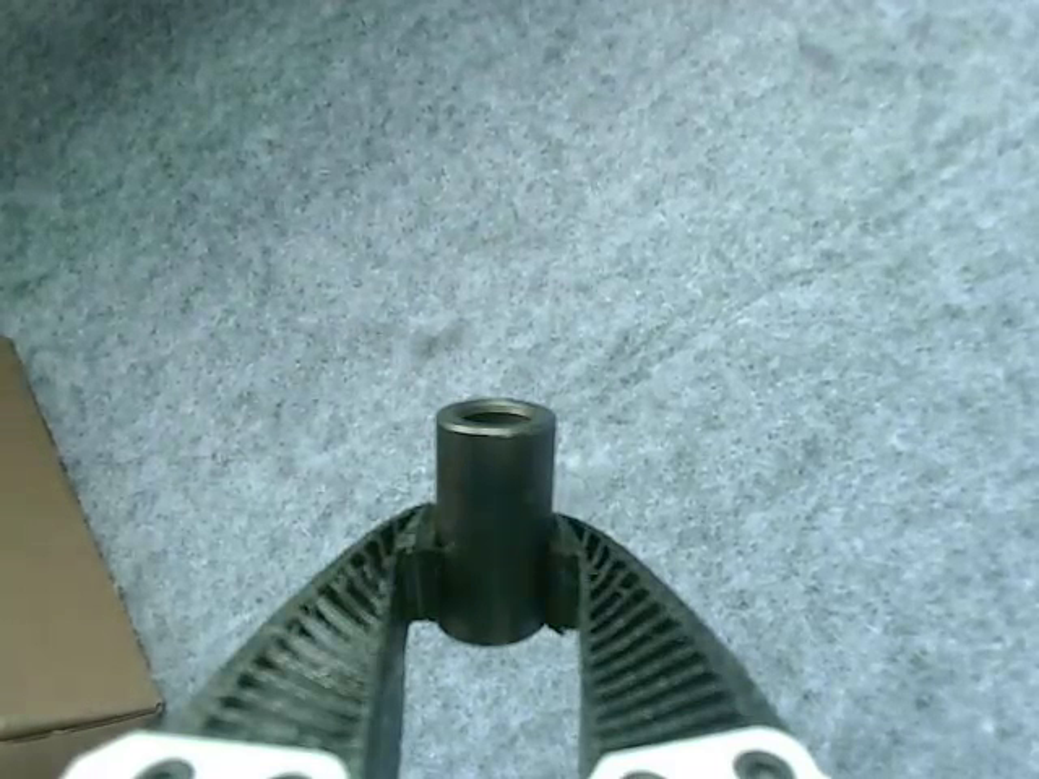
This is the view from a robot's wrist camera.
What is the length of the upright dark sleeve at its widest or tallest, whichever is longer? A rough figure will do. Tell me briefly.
Around 4 cm long.

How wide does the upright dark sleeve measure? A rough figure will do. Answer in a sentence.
My estimate is 2 cm.

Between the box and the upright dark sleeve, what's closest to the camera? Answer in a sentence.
The upright dark sleeve is closer to the camera.

